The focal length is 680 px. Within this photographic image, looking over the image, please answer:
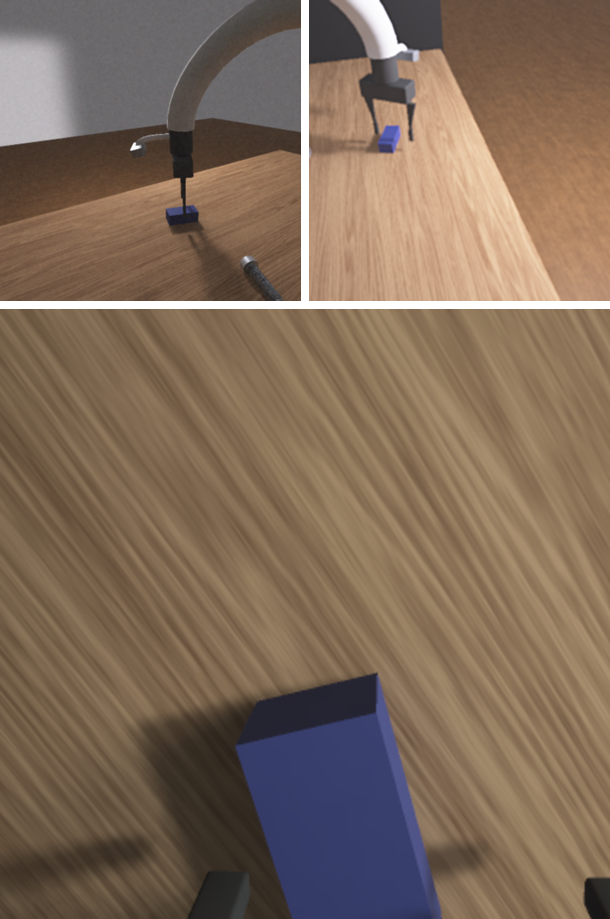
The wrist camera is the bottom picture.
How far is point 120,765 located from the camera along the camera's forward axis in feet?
0.665

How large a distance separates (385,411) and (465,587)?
0.050 metres

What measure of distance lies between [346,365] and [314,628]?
0.068m

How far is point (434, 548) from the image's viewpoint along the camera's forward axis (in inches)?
6.97

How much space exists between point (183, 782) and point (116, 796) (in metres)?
0.021

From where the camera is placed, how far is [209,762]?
199 mm

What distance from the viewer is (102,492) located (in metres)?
0.184

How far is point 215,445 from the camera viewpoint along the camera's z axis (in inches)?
6.98

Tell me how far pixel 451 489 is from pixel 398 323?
0.042 m

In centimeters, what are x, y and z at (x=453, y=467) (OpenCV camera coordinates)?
(3.8, -3.8, 17.1)

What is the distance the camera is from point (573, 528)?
172mm

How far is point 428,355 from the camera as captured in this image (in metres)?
0.166

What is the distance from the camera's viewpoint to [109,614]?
19.2 centimetres

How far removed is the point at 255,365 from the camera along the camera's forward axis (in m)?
0.171

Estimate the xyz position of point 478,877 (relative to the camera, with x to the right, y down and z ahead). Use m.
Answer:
(0.052, 0.079, 0.199)

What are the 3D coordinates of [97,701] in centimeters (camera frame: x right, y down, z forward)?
(-5.8, 2.4, 19.8)
